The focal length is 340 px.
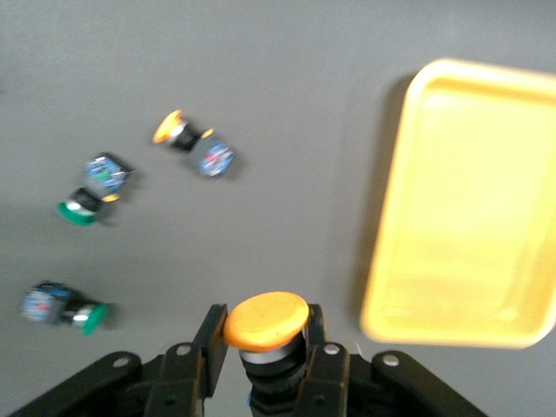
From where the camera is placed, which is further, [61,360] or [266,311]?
[61,360]

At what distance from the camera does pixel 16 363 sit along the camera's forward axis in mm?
421

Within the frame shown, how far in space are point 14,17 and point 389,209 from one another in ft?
1.42

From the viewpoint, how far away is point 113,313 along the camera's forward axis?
41.7cm

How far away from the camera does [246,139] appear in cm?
38.0

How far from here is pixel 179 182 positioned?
0.39 m

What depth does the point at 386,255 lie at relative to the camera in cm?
39.8

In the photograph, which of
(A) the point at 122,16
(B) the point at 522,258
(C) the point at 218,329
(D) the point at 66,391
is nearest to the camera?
(D) the point at 66,391

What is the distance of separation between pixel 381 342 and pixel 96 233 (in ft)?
1.29

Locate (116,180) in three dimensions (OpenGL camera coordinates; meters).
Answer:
(-0.173, 0.031, -0.354)

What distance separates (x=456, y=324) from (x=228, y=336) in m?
0.42

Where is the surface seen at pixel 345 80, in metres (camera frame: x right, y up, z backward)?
(0.072, 0.144, -0.373)

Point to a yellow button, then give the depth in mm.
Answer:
[267, 320], 145 mm

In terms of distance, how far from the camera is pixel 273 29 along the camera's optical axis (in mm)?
355

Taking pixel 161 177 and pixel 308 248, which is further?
pixel 308 248

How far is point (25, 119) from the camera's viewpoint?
35.5 centimetres

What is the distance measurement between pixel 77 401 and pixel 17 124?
376 mm

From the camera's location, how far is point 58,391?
0.10 metres
